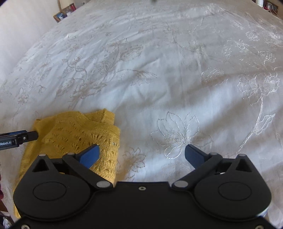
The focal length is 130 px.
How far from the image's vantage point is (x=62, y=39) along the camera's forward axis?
1.579 ft

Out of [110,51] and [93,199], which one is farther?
[110,51]

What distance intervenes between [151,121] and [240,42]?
0.981 feet

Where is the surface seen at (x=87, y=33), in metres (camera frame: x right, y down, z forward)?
(-0.222, -0.332, 0.416)

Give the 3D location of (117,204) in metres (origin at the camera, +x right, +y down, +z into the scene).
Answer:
(-0.010, 0.036, 0.044)

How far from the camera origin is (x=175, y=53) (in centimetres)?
24.1

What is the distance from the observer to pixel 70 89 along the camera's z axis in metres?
0.26

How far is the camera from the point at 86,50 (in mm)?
332

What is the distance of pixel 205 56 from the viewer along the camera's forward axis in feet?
0.72

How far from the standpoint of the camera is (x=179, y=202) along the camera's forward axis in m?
0.04

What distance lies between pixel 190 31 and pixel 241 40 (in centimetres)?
14.3

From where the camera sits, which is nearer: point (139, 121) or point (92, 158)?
point (92, 158)

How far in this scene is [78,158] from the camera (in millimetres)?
91

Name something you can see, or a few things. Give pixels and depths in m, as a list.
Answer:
- garment (74,133): 0.171 m

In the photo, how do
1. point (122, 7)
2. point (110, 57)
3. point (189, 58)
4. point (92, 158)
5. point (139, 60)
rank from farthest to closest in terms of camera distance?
point (122, 7) → point (110, 57) → point (139, 60) → point (189, 58) → point (92, 158)

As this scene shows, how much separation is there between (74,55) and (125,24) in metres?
0.20

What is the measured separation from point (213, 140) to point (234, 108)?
0.06 meters

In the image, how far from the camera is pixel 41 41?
0.59m
